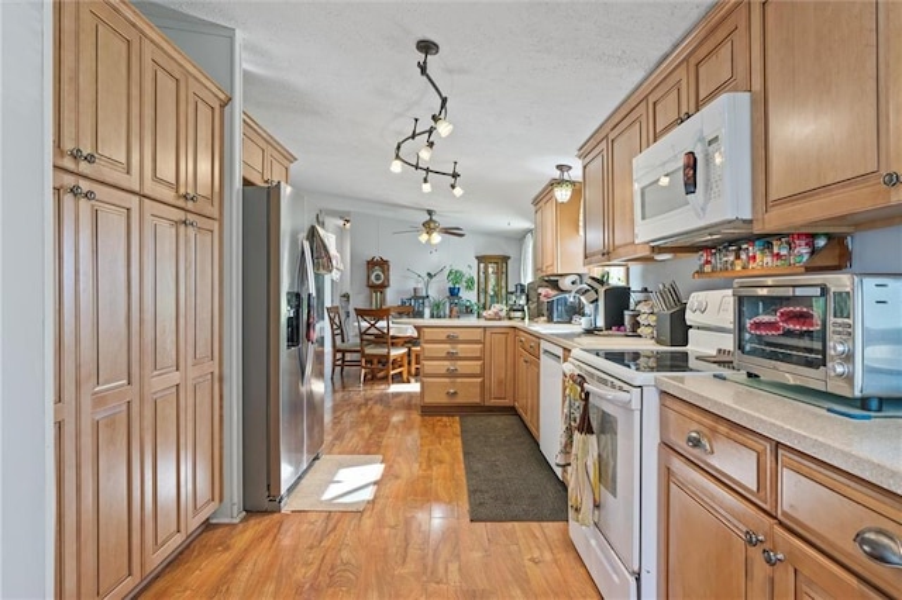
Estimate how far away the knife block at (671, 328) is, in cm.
228.7
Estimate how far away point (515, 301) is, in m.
4.998
